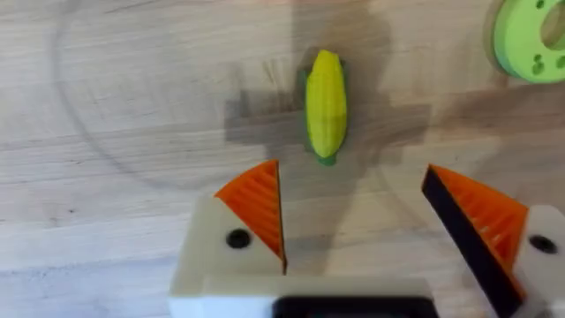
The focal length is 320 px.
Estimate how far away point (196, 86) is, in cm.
26.8
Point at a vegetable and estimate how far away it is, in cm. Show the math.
Position in the image: (326, 104)
Endpoints: (325, 49), (325, 164)
Size in the image = 164 − 49 = 115 px
True size ≈ 9.3 cm
Depth = focal length × true size / size in the image = 320 × 9.3 / 115 = 25.9 cm
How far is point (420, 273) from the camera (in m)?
0.372
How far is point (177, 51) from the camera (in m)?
0.256
